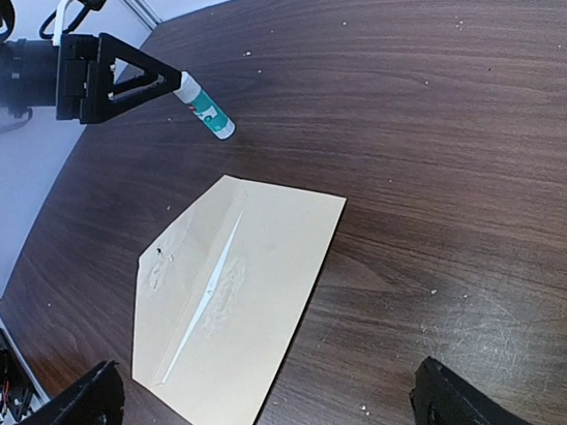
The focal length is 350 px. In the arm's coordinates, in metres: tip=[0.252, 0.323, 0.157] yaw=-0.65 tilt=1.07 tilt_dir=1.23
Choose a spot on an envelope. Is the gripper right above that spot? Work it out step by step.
Envelope: pixel (227, 279)
Going straight down, the gripper lands at: (377, 389)
Offset right in the image: about -0.115 m
Offset up in the image: about 0.101 m
Image right, in the arm's axes = (cos(yaw), sin(yaw)) = (cos(-0.65), sin(-0.65)) = (0.796, -0.605)
Image up, in the arm's axes = (-sin(yaw), cos(yaw)) = (0.605, 0.796)
Move = offset right * image right + offset up * image up = -0.115 * (0.796, -0.605) + 0.101 * (0.605, 0.796) = (-0.030, 0.150) m
New position = tip + move = (0.252, 0.323) + (-0.030, 0.150) = (0.222, 0.473) m
Distance to move = sqrt((-0.030)^2 + 0.150^2) = 0.153 m
Lined up (within 0.02 m)? 0.153 >= 0.02, so no
